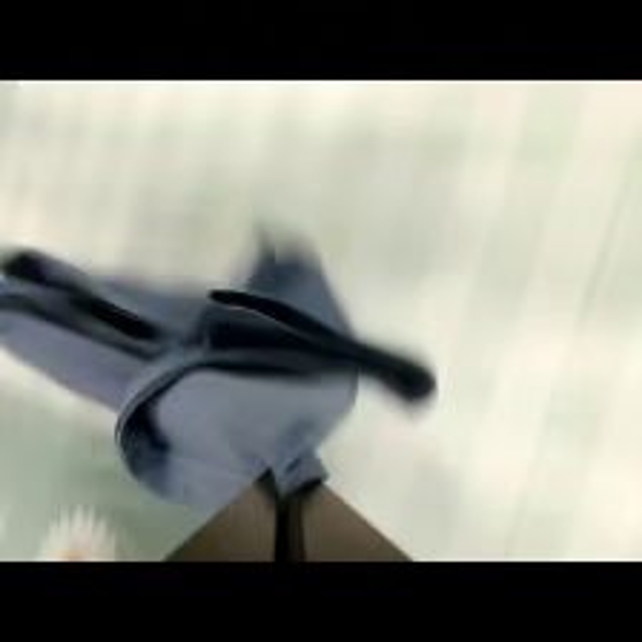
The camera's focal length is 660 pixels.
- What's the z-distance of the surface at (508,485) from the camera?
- 17.6 inches
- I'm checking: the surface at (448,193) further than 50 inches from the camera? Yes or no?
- no
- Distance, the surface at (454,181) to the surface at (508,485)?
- 8.6 inches
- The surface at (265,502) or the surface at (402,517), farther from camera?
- the surface at (402,517)
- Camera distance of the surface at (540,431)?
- 17.3 inches
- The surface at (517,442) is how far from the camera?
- 17.6 inches
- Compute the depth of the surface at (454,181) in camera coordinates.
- 18.7 inches
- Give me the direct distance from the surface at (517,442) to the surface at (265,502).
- 12.9 inches
